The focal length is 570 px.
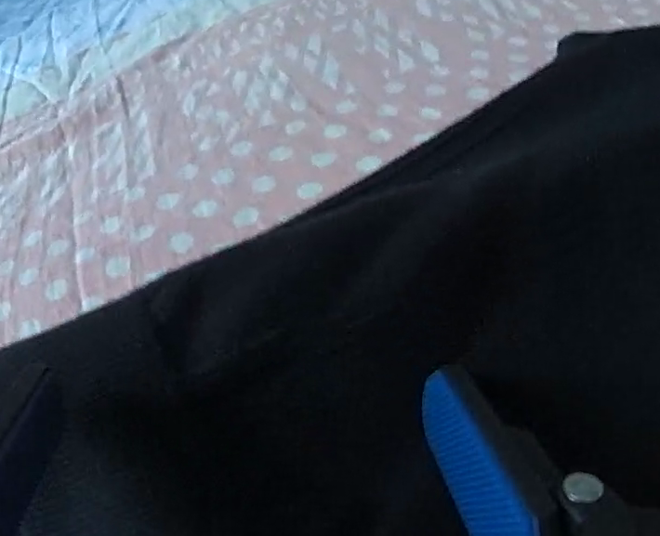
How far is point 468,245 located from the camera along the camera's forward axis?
130mm

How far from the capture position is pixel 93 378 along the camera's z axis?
12.4cm

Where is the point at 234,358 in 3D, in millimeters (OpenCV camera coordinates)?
(-21, 20, 123)

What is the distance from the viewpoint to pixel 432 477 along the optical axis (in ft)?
0.352

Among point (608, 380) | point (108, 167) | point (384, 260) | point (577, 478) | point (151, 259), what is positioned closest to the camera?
point (577, 478)

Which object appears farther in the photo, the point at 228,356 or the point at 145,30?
the point at 145,30

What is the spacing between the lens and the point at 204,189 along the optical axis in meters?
0.217

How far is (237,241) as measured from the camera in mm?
191

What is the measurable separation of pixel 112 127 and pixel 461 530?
0.839 feet

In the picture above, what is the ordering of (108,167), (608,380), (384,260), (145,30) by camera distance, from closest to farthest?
(608,380), (384,260), (108,167), (145,30)

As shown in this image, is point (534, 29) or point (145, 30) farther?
point (145, 30)

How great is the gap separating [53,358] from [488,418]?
10.2 cm

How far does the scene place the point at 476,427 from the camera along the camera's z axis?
9.2cm

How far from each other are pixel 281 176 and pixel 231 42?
0.494 feet

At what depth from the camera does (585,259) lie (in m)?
0.126

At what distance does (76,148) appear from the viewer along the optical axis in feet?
0.875

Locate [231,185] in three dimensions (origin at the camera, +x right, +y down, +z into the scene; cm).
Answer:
(-3.8, -3.2, 21.5)

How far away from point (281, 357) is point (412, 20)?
23.8 cm

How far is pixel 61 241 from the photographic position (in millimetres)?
210

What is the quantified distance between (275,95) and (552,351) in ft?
0.624

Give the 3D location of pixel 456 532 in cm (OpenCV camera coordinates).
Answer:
(2.6, 5.1, 9.9)

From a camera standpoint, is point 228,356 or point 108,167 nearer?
point 228,356

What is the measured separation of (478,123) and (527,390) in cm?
10.6
